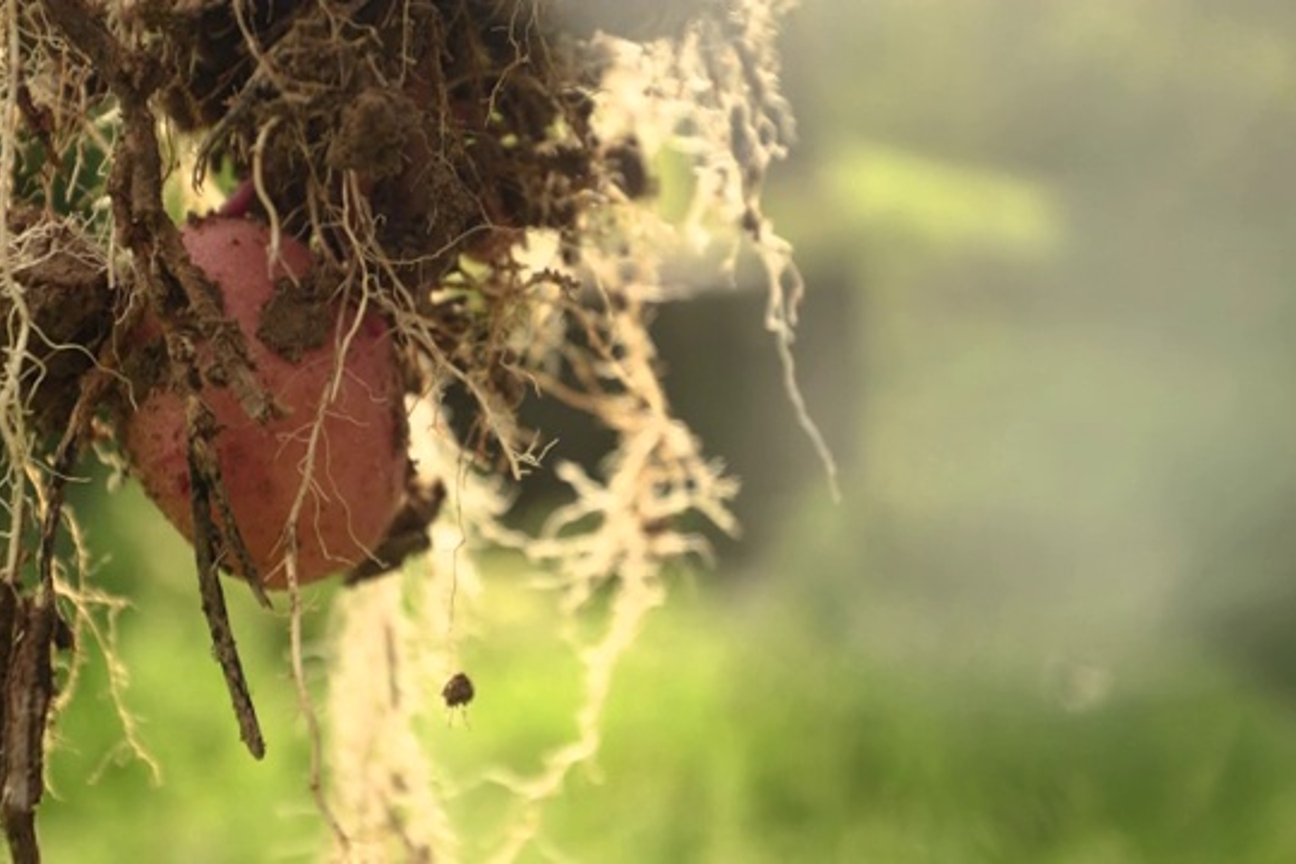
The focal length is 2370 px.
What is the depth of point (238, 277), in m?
0.474
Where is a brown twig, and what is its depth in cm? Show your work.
Pixel: (210, 567)
Edges: (190, 399), (253, 754)
Span in pixels = √((253 − 190)² + (754 − 399)²) = 361 px
True span ≈ 6.7 cm
Depth = focal length × true span ÷ span in pixels = 2370 × 6.7 ÷ 361 = 44.0 cm
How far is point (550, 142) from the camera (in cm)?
52.2
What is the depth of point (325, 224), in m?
0.476
